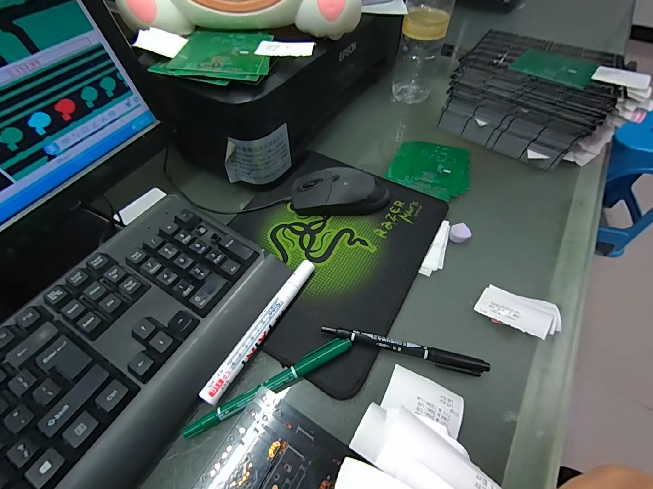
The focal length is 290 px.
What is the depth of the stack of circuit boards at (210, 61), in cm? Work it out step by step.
Edge pixels: (148, 68), (269, 71)
True span across the line of sight ≈ 11.8 cm
Span in the image = √((269 - 148)² + (71 - 68)²) = 121 px
Depth = focal length × true span / span in the image = 290 × 11.8 / 121 = 28.3 cm
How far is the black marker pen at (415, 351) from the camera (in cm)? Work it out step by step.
Edge pixels: (321, 327), (489, 370)
True span across the line of sight ≈ 14.7 cm
Span in the image = √((489 - 321)² + (370 - 327)²) = 173 px
Depth = focal length × true span / span in the image = 290 × 14.7 / 173 = 24.6 cm
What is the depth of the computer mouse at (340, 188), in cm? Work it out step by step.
Edge pixels: (290, 193), (389, 193)
True span across the line of sight ≈ 11.4 cm
Span in the image = 389 - 290 = 99 px
Depth = focal length × true span / span in the image = 290 × 11.4 / 99 = 33.4 cm
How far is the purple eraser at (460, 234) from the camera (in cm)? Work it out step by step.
Edge pixels: (449, 233), (472, 233)
True span across the line of sight ≈ 2.5 cm
Span in the image = 472 - 449 = 23 px
Depth = focal length × true span / span in the image = 290 × 2.5 / 23 = 31.5 cm
